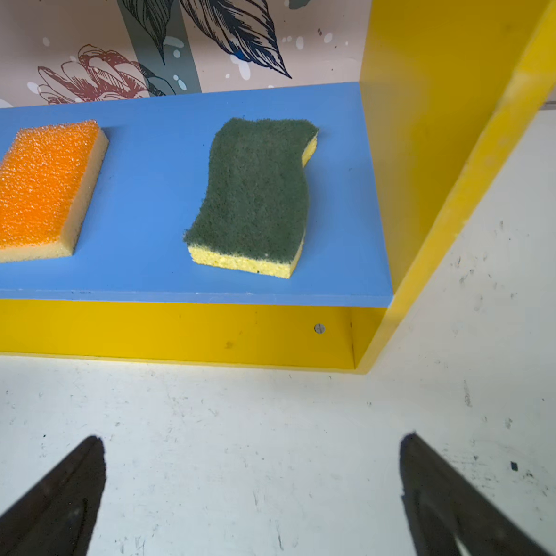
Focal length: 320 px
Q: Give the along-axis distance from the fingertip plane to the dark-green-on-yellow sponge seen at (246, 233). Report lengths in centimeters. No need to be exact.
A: 11 centimeters.
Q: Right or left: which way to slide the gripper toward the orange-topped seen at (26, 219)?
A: Left.
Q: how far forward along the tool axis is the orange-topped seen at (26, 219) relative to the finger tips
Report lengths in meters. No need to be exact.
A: 0.14 meters in the pointing direction.
